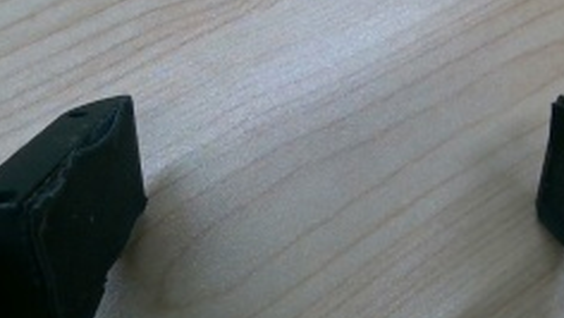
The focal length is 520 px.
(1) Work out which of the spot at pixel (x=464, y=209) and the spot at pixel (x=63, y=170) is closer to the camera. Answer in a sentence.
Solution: The closer one is the spot at pixel (x=63, y=170).
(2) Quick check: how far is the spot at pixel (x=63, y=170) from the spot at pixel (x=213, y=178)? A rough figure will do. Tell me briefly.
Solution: Roughly 4 centimetres.
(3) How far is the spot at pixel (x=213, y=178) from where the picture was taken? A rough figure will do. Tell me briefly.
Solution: Maybe 11 centimetres.
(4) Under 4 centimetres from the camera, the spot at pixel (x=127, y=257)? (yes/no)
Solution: no
